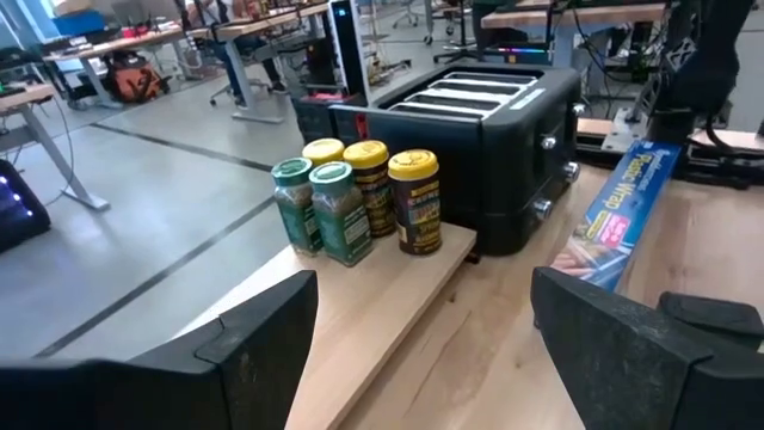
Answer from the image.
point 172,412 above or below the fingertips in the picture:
below
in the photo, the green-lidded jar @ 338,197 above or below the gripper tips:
above
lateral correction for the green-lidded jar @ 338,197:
left
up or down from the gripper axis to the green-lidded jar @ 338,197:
down
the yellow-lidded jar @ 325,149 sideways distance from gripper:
left by 7.9 centimetres
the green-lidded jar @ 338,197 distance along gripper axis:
27.7 centimetres
